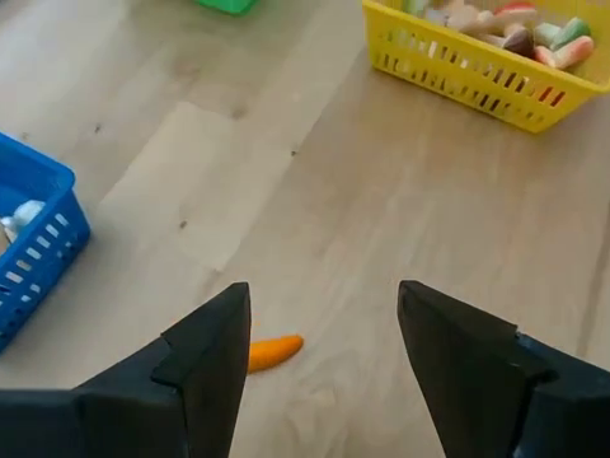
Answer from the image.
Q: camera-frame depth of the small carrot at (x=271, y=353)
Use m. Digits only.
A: 0.208
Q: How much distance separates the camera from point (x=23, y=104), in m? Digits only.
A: 0.285
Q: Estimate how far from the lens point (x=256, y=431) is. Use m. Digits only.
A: 0.198
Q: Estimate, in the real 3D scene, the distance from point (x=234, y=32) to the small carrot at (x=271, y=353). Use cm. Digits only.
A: 24.5
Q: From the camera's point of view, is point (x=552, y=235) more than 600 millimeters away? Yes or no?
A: no
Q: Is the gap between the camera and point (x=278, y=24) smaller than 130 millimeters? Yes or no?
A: no
